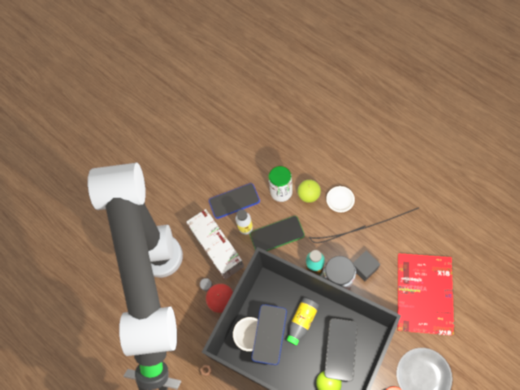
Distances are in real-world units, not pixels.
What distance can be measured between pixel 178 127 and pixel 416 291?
0.892m

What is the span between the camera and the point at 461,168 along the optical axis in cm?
169.1

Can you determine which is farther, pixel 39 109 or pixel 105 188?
pixel 39 109

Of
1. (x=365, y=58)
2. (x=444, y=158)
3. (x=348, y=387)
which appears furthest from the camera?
(x=365, y=58)

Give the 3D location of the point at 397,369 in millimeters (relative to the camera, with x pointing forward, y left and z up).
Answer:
(1464, -361, -457)

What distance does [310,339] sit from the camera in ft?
5.019

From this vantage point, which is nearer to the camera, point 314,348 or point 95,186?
point 95,186

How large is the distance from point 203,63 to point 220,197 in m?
0.502

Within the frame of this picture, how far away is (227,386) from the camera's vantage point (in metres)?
1.501

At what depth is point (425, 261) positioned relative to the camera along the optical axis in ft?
5.171

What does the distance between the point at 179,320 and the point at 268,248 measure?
32.5 cm

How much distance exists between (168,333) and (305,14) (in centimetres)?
124.9

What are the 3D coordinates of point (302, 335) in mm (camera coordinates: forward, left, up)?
(1502, -115, -377)

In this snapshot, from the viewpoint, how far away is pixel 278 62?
6.177 ft

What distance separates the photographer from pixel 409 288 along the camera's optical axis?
5.085 feet

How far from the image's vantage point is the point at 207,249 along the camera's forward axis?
157.6 centimetres

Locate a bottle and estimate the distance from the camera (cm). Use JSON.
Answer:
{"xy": [302, 320], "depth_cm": 150.2}

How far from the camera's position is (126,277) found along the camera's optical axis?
3.982 feet
